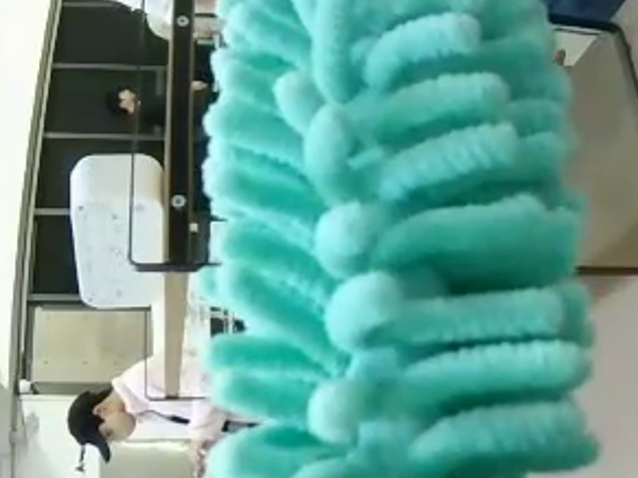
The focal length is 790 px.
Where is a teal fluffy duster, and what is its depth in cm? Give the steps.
Position in the image: (389, 115)
Opposite edges: (218, 251), (576, 226)
Apparent size = sqrt((576 - 218)**2 + (251 - 226)**2) = 359 px
Actual size ~ 5.9 cm
Distance from the camera = focal length * actual size / apparent size = 790 * 5.9 / 359 = 13.0 cm
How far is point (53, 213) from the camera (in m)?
4.84
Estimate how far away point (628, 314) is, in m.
0.58
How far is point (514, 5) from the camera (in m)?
0.13
